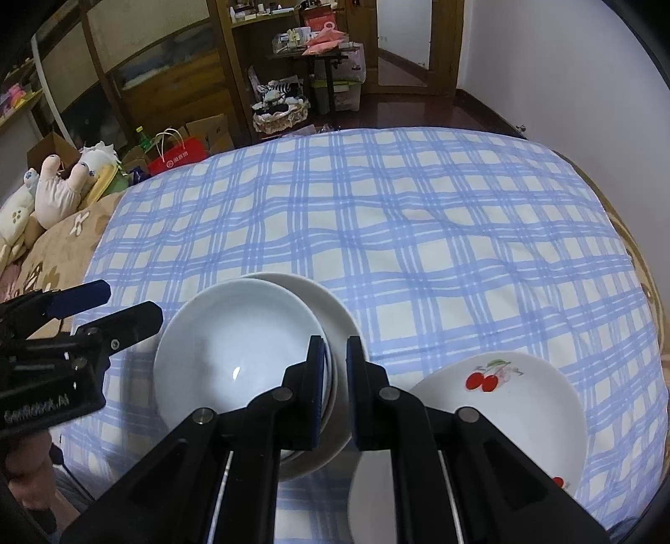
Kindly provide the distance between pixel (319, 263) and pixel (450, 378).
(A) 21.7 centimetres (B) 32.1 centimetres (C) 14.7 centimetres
C
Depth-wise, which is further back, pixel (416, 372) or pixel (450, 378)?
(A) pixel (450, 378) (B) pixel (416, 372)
B
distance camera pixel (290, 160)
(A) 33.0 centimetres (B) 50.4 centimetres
A
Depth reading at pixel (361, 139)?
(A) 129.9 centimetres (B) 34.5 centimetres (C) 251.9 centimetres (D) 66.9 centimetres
B
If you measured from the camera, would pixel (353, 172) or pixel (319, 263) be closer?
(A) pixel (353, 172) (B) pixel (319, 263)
B
